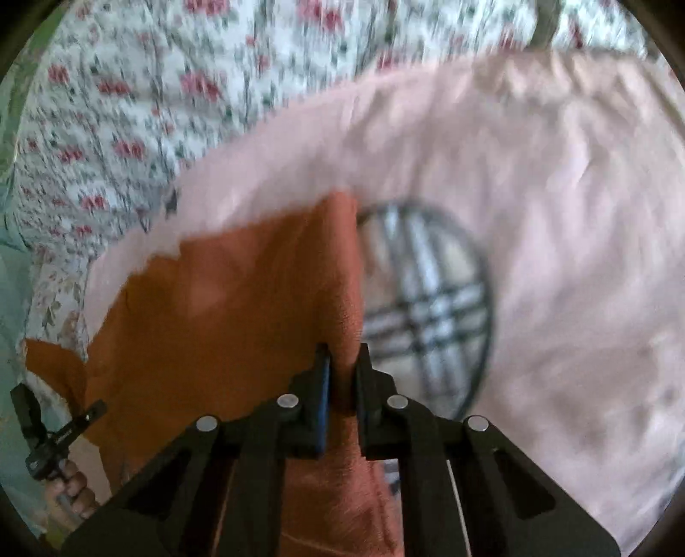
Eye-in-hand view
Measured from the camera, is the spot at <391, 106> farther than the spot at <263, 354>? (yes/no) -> yes
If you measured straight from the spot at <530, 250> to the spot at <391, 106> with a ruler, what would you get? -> 6.6 in
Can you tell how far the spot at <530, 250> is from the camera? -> 4.4 in
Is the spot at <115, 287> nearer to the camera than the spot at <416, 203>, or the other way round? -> the spot at <416, 203>
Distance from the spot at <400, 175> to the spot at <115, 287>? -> 17.5 in
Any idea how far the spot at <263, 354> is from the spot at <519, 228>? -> 6.6 in
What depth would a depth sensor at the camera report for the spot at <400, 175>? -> 6.3 in
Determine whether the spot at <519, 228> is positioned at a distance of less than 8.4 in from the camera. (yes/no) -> yes
